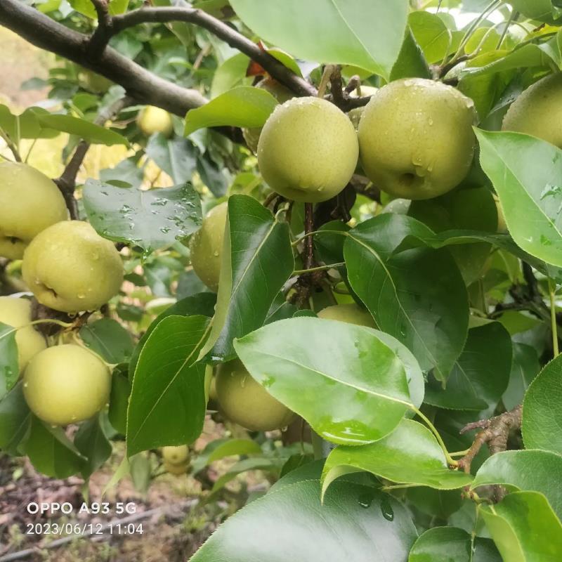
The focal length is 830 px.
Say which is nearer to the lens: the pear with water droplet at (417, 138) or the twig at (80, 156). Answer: The pear with water droplet
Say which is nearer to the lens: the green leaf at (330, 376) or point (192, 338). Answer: The green leaf at (330, 376)
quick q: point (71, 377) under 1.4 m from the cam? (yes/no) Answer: Yes
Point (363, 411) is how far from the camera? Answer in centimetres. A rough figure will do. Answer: Roughly 42 cm
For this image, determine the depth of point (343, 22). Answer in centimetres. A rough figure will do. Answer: Roughly 38 cm
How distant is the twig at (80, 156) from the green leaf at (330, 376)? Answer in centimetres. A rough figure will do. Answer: Roughly 35 cm
